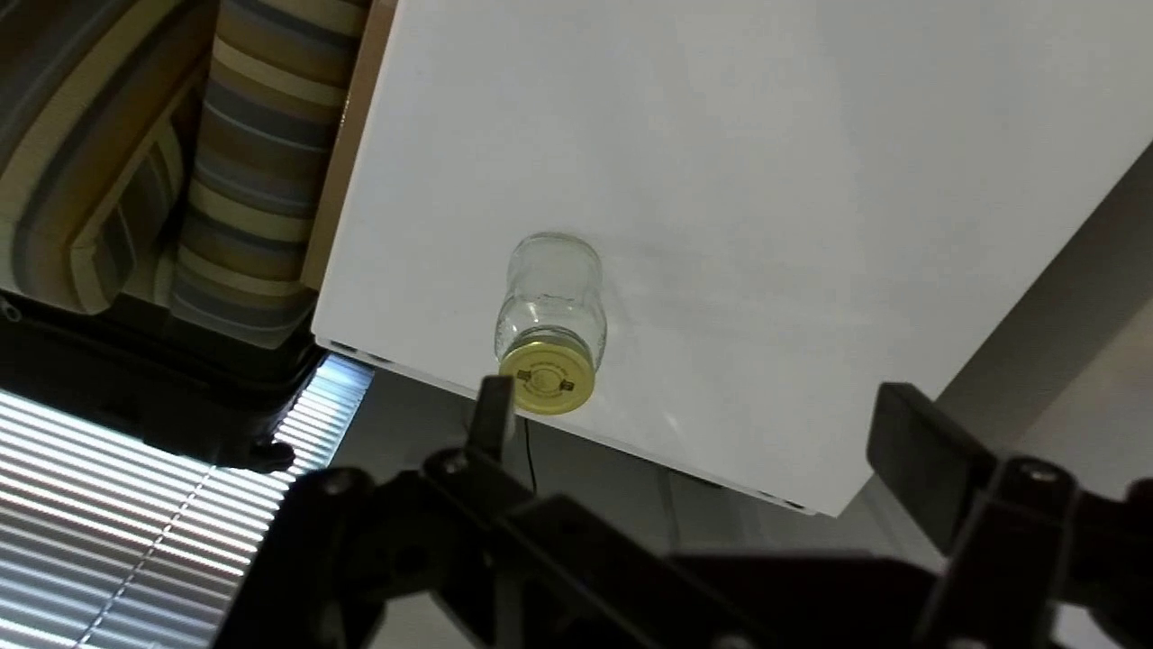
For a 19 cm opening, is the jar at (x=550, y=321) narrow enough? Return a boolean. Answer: True
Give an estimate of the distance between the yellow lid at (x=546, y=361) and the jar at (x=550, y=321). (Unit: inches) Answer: 1.1 in
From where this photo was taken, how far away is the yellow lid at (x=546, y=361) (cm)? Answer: 44.3 cm
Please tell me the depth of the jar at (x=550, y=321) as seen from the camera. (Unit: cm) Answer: 45.0 cm
